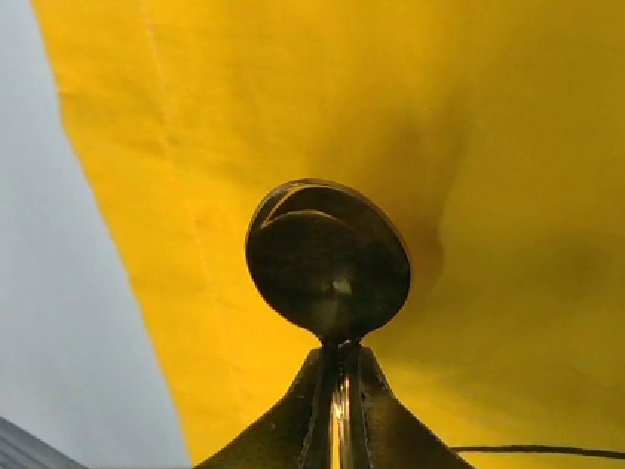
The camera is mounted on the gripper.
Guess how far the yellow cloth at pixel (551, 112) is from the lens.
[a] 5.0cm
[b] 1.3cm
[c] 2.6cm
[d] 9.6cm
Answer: [d] 9.6cm
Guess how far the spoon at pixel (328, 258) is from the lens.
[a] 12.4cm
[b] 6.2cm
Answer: [a] 12.4cm
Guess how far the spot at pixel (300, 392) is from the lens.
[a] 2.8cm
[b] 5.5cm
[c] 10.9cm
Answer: [c] 10.9cm
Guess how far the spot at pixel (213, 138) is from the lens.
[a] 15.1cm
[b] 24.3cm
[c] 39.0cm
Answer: [a] 15.1cm
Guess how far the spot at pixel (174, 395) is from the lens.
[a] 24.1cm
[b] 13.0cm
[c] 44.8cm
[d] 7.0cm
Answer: [a] 24.1cm
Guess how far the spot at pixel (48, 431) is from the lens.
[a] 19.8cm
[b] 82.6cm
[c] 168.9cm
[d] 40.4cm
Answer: [d] 40.4cm
